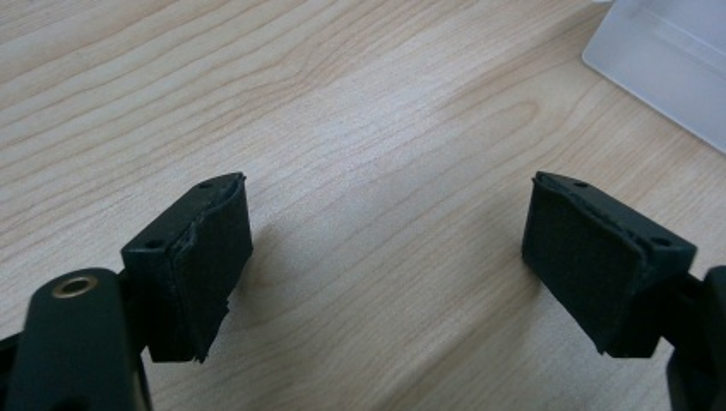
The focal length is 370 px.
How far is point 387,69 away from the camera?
5.10 inches

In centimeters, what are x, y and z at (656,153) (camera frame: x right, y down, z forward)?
(9.2, -1.7, 11.6)

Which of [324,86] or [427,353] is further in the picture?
[324,86]

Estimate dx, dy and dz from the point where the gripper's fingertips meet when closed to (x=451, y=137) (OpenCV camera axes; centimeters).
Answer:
(1.8, -2.3, 0.6)

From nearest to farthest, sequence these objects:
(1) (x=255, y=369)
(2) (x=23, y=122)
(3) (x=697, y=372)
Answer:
(3) (x=697, y=372), (1) (x=255, y=369), (2) (x=23, y=122)

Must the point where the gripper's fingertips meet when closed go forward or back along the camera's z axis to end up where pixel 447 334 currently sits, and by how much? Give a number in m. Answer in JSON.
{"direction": "back", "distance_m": 0.020}

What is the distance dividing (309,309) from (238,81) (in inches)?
3.20

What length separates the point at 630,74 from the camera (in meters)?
0.123

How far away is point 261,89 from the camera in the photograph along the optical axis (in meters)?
0.125

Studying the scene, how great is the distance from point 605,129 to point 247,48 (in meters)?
0.125

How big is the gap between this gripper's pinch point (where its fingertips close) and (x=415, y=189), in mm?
9

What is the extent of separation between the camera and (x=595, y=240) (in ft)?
0.227

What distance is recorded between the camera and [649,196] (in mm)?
109

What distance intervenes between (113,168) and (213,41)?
57mm

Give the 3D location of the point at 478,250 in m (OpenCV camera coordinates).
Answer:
(0.031, 0.012, 0.102)

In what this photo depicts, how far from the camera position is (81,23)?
5.44 inches

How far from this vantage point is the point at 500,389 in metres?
0.087

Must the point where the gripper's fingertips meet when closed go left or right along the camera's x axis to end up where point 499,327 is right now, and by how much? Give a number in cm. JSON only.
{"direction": "right", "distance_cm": 2.4}

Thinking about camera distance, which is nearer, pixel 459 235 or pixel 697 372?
pixel 697 372

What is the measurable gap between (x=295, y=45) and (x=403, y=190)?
0.228 feet

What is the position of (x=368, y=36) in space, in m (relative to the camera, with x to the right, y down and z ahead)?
(0.002, -0.062, 0.136)

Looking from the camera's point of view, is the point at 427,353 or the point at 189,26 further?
the point at 189,26

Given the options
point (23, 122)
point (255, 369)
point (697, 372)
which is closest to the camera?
point (697, 372)

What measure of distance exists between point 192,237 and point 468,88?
101 millimetres

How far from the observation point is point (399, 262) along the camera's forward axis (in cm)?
10.0

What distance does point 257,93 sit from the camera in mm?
125

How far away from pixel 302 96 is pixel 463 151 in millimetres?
56
